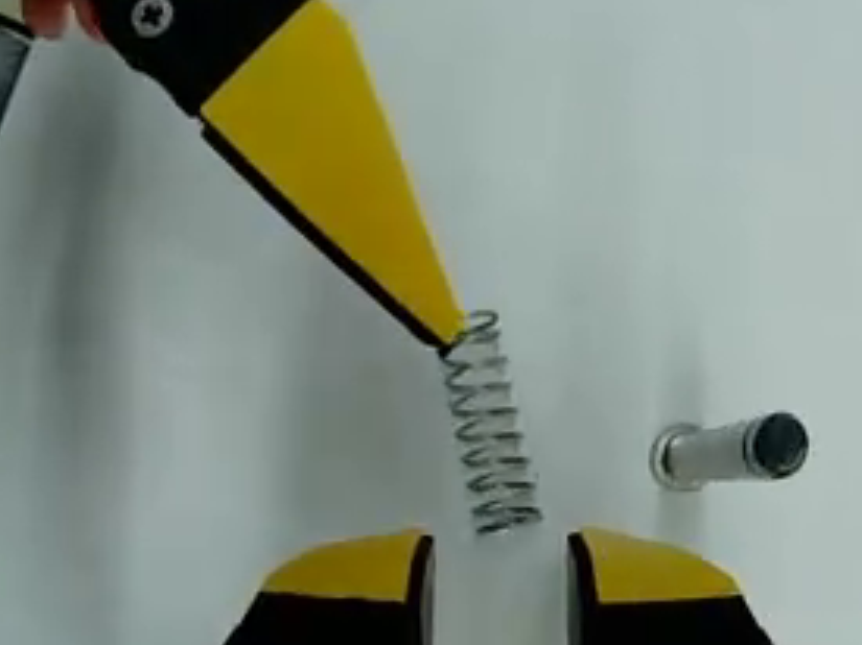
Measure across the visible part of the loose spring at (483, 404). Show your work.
True span: about 5.4 cm
Edges: (467, 316), (508, 532)
Span in the image = sqrt((508 - 467)^2 + (532 - 316)^2) = 220 px
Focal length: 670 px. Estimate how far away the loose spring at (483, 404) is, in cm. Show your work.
Depth = focal length * true span / span in the image = 670 * 5.4 / 220 = 16.4 cm
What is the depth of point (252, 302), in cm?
16.7
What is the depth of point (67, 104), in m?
0.190
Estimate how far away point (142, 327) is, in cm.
16.4
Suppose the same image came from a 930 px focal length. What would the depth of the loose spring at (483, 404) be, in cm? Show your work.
Depth = focal length * true span / span in the image = 930 * 5.4 / 220 = 22.8 cm
